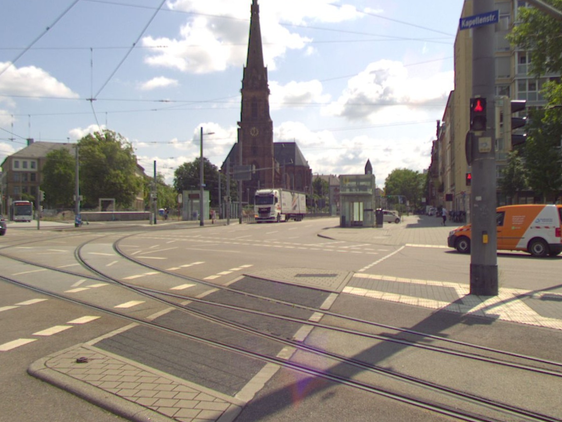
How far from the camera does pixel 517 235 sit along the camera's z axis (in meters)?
17.4

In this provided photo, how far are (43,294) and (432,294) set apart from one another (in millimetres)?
7579

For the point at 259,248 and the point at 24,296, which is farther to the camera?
the point at 259,248

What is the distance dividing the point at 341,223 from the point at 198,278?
1196 inches

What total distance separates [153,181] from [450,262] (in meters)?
48.7

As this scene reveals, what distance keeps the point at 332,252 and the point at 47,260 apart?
10.6m

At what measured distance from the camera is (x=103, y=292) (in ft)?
34.0

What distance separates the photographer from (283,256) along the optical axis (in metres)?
18.9

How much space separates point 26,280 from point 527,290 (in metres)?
11.2

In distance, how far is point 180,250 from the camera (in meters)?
22.1

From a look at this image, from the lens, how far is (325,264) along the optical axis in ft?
51.1

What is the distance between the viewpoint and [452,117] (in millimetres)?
70844

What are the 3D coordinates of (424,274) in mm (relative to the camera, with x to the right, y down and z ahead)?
(3643, 1547, 12785)

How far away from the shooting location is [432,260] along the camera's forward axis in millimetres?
17457

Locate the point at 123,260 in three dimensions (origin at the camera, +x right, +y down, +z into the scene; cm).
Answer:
(-538, 167, 1776)

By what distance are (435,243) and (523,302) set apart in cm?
1881

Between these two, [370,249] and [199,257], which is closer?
[199,257]

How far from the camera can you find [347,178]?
138 ft

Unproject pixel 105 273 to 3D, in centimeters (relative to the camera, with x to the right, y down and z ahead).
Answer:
(-463, 160, 1377)

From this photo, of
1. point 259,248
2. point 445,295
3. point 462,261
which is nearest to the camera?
point 445,295

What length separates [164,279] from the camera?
40.9 ft

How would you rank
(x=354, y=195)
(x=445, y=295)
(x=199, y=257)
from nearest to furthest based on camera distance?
1. (x=445, y=295)
2. (x=199, y=257)
3. (x=354, y=195)

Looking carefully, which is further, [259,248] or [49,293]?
[259,248]
